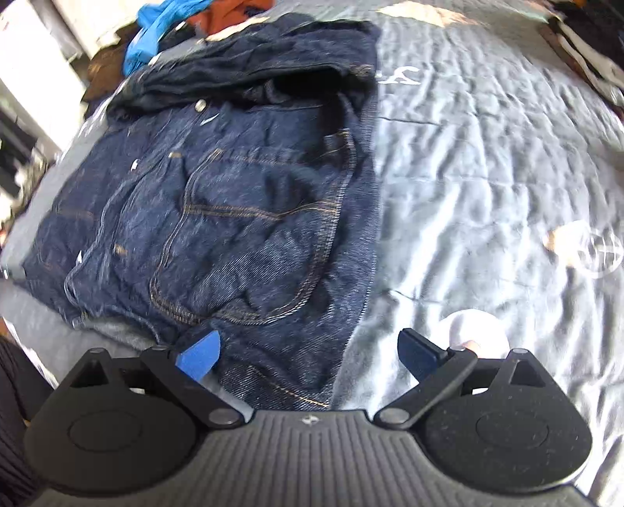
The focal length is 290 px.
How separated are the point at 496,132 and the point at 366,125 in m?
0.150

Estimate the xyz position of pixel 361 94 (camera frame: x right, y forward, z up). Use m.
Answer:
(0.055, 0.267, 0.178)

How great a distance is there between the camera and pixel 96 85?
816mm

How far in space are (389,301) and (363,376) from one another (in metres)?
0.057

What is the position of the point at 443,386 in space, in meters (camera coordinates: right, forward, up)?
(0.036, 0.068, -0.033)

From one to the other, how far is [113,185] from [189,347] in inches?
13.99

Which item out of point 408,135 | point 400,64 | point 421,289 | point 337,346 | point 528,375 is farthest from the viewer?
point 400,64

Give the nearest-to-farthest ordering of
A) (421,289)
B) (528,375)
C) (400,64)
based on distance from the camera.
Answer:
(528,375), (421,289), (400,64)

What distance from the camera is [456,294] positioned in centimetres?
19.5

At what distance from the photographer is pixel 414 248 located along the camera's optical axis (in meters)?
0.216

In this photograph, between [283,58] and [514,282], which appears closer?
[514,282]

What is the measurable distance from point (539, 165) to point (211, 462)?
328mm

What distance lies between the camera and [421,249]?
0.703 feet

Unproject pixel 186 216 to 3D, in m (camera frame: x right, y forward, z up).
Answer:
(-0.125, 0.275, 0.048)

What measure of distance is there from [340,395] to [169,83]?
466 millimetres

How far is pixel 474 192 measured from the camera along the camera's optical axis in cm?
22.6

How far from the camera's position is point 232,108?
34.9 centimetres

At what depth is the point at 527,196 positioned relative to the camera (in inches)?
7.99

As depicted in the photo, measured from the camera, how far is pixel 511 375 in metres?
0.067

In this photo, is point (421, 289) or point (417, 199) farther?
point (417, 199)

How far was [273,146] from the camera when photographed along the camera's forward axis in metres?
0.291

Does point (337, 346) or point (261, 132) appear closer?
point (337, 346)

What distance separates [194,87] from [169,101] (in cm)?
6.6
